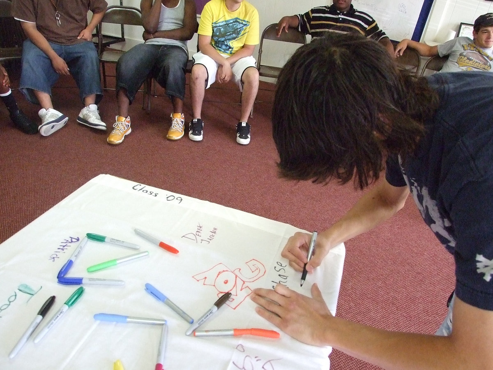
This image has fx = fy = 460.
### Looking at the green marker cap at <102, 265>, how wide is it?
About 1.2 cm

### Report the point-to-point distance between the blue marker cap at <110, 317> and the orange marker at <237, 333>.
About 21.5 cm

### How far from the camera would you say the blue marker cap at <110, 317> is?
About 77.1 cm

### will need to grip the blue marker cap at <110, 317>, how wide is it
About 1.3 cm

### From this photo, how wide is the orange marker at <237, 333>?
About 1.0 cm

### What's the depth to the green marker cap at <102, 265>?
About 87.1 cm

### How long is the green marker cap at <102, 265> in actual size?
About 5.9 cm

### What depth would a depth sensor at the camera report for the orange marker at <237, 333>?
About 77.7 cm

